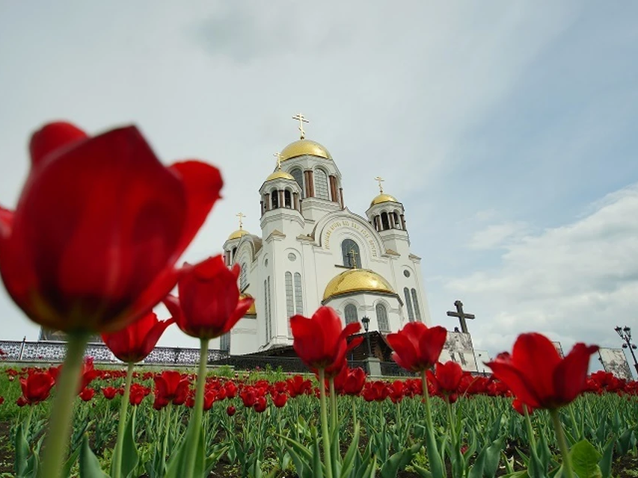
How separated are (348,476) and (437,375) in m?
1.06

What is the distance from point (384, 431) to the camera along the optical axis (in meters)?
3.02

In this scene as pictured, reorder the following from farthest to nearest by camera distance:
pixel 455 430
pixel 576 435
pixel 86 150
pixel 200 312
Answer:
pixel 576 435 > pixel 455 430 > pixel 200 312 > pixel 86 150

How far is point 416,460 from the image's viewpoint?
10.00 ft

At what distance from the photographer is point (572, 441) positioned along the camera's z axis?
2079mm

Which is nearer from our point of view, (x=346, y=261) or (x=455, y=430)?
(x=455, y=430)

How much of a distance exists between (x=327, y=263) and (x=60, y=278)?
2709cm

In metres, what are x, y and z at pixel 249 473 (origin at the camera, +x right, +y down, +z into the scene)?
(-0.38, 1.28, 2.27)

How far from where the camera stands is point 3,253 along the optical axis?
18.6 inches

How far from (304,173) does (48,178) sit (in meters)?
32.9

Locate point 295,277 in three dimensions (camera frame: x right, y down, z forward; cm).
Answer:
(-148, 239, 2577)

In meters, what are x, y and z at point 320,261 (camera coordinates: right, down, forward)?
(0.10, 1.45, 27.31)

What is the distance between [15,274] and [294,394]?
10.5ft

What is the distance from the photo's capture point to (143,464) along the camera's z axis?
7.60ft

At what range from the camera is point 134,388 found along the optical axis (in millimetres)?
3088

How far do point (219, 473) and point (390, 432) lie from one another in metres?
1.37

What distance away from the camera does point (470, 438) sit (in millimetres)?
3058

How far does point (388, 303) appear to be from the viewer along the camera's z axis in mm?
23931

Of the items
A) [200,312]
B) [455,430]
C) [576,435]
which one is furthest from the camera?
[576,435]

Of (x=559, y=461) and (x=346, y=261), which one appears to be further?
(x=346, y=261)

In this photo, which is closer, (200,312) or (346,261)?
(200,312)

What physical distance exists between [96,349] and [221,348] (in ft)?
46.0

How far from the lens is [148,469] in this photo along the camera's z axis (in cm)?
207
